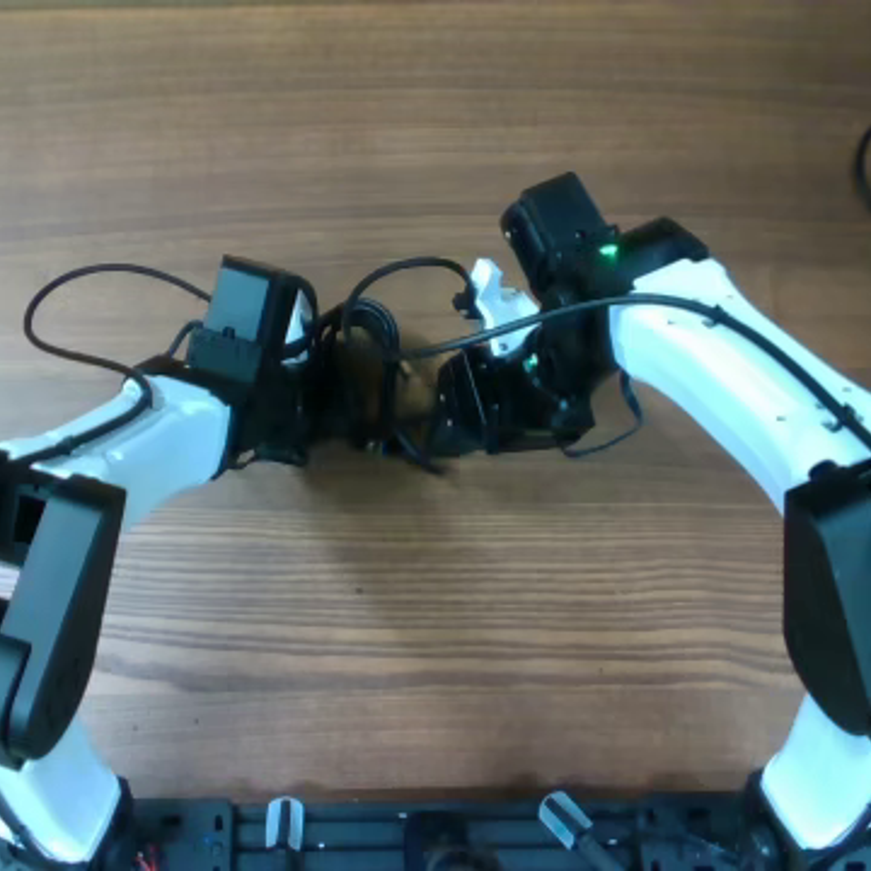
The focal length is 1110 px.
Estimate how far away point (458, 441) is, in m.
0.780
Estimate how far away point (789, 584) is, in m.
0.494
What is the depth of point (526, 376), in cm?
75.0
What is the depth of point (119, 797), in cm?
69.3
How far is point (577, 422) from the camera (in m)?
0.794
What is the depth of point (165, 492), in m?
0.620
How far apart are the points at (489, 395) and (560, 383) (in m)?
0.053
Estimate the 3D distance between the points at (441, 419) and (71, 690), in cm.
39.7
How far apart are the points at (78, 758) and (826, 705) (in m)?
0.395
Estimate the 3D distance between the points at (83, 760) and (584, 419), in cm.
40.9
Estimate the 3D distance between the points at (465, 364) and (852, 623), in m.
0.361
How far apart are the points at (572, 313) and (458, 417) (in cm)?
16.4
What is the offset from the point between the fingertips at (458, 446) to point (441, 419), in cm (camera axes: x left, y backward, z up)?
1.5, 3.6, 2.0
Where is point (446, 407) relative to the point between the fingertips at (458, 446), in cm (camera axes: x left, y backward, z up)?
1.2, 4.4, 2.9
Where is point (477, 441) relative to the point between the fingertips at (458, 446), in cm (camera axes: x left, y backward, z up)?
-0.8, 8.6, 0.4
